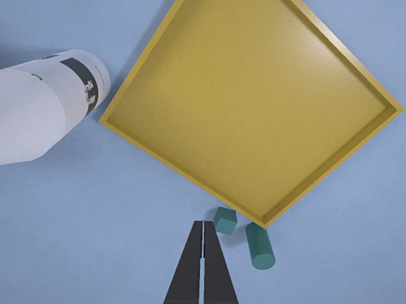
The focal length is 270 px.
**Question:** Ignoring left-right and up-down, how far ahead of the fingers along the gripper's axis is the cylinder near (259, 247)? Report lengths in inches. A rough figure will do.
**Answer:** 4

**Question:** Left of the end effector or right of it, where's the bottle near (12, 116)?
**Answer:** left

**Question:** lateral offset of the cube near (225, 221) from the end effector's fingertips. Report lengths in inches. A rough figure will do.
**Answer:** right: 1

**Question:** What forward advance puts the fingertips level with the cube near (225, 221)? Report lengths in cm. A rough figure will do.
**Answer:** 13

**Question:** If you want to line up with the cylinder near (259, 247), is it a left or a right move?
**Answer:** right

